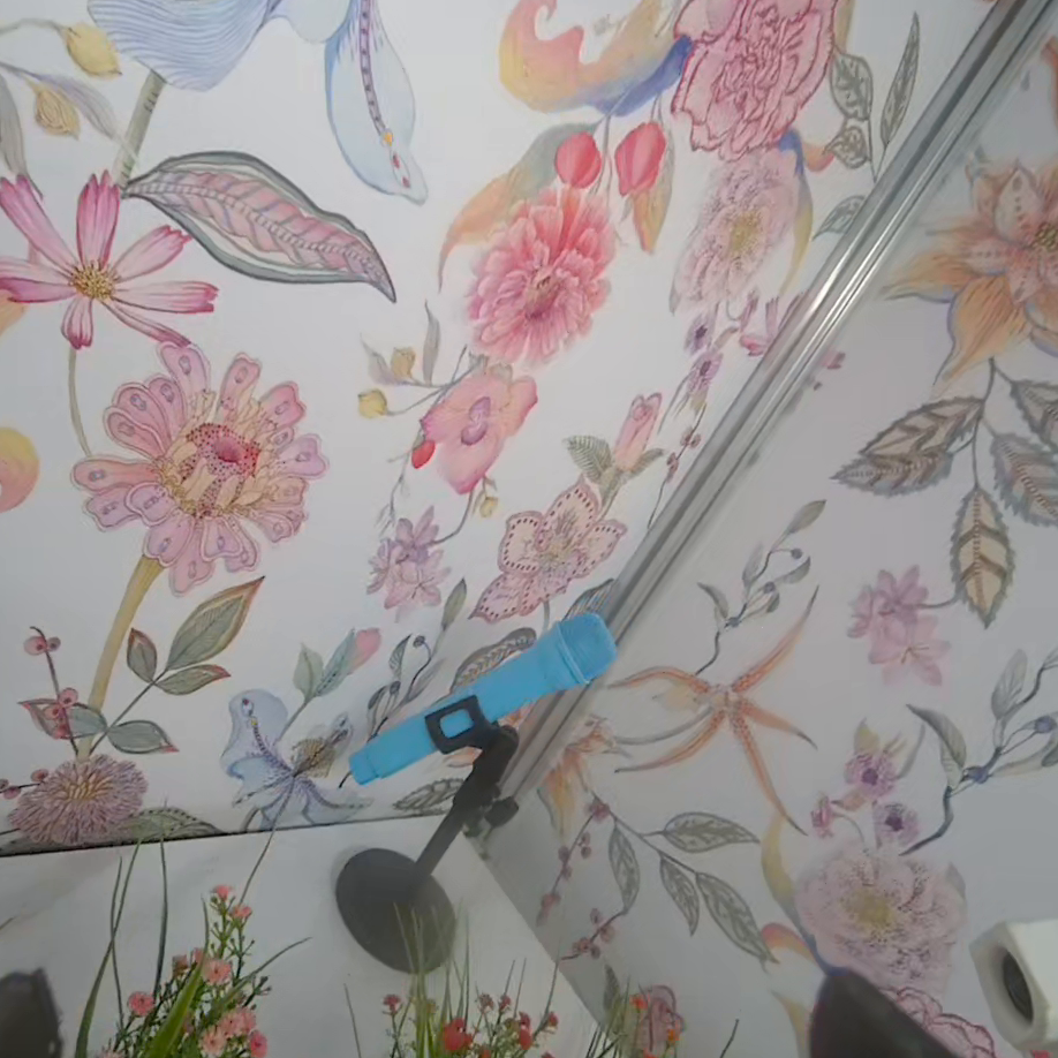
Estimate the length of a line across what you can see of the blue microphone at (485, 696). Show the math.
Physical size ≈ 22.8 cm
Edge pixels: (350, 764), (610, 634)
Apparent size = √((610 - 350)² + (764 - 634)²) = 291 px
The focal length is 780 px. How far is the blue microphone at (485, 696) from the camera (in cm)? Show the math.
Distance from the camera = focal length × physical size / apparent size = 780 × 22.8 / 291 = 61.1 cm
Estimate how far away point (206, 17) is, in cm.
34.5
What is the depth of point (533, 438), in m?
0.611
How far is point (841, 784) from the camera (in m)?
0.665
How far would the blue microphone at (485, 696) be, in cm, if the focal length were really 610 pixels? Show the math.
Distance from the camera = focal length × physical size / apparent size = 610 × 22.8 / 291 = 47.8 cm
